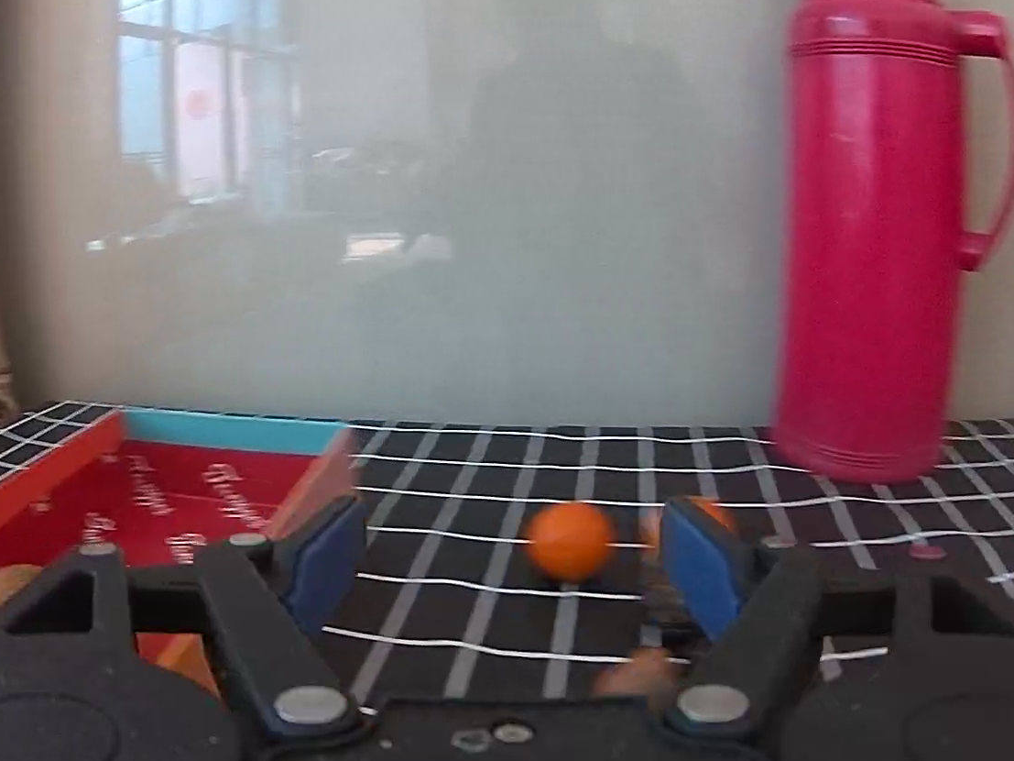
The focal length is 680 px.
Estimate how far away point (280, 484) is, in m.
0.387
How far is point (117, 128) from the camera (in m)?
0.549
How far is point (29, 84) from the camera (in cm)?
55.1
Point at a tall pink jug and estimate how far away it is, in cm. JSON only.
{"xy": [884, 248], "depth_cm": 37.1}
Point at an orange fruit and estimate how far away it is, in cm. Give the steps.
Location: (568, 537)
Edge pixels: (528, 542), (613, 542)
Apparent size = 613 - 528 = 85 px
Physical size ≈ 4.1 cm
Distance from the camera = focal length · physical size / apparent size = 680 · 4.1 / 85 = 32.8 cm
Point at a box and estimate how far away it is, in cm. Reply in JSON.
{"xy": [161, 484], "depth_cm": 39.6}
